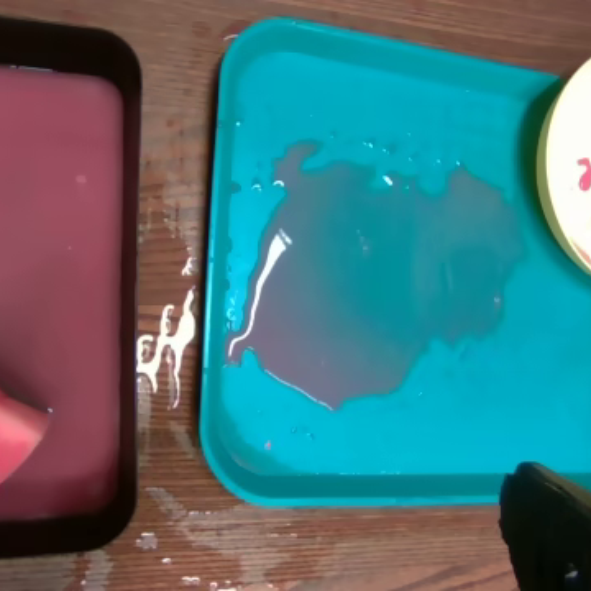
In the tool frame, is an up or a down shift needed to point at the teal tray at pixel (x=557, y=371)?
down
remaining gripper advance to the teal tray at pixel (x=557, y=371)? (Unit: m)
0.248 metres
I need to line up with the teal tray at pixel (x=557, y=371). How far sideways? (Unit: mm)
223 millimetres right
